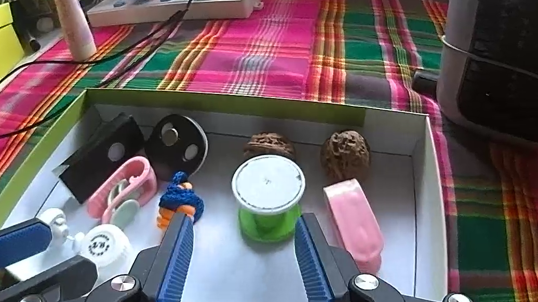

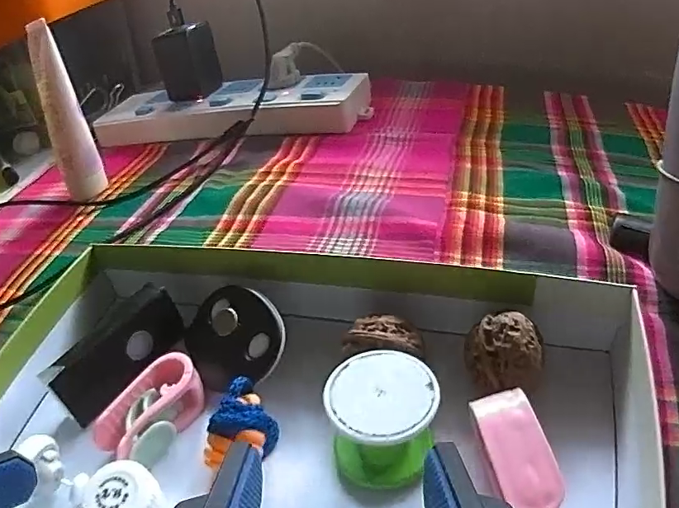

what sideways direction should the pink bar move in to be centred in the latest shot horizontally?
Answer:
left
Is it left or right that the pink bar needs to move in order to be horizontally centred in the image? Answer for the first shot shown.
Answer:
left
